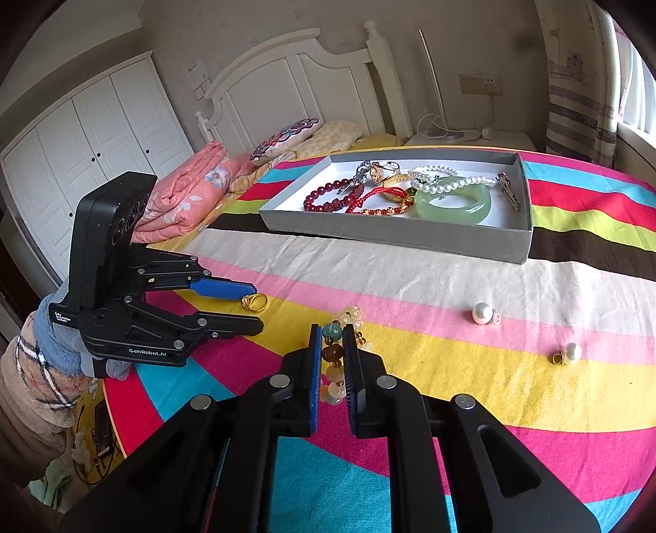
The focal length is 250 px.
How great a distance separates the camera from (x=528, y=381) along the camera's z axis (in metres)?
0.096

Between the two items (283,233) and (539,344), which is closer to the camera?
(539,344)

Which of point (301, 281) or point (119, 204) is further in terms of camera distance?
point (301, 281)

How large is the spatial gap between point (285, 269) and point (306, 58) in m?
1.200

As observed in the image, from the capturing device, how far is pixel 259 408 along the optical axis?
2.52 inches

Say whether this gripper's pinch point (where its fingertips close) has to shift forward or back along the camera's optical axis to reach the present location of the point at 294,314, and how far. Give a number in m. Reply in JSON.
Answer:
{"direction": "forward", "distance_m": 0.067}

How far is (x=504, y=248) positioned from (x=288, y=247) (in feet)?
0.685

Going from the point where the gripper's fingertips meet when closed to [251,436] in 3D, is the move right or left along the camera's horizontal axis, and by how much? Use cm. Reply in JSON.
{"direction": "left", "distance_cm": 2.2}

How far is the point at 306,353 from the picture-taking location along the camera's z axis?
3.81 inches

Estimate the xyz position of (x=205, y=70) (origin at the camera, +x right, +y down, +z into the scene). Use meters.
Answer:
(-0.894, -1.439, 1.217)

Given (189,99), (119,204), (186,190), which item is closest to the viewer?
(119,204)

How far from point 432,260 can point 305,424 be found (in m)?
0.161

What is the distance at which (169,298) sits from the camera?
0.286 meters

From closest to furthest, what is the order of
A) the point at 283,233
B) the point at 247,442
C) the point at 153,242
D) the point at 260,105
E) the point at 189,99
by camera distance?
the point at 247,442, the point at 283,233, the point at 153,242, the point at 260,105, the point at 189,99

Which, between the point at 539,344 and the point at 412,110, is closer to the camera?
the point at 539,344

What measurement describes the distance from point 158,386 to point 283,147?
0.983m

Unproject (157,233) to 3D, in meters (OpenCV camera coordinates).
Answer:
(-0.871, -0.191, 1.052)

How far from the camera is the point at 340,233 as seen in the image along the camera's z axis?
0.798 feet

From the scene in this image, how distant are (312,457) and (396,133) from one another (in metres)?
1.166

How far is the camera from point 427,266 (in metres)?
0.186

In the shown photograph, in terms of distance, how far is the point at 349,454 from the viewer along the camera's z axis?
10.7 cm

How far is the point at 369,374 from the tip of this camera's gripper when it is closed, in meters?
0.046

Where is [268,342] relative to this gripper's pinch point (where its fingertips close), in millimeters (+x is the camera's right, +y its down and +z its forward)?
(-47, 18, 53)

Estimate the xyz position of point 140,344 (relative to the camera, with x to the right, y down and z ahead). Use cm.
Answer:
(-11.7, 4.5, 11.9)

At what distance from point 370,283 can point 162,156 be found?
2.381 m

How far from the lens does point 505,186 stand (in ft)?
0.671

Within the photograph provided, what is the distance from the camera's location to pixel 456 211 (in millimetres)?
190
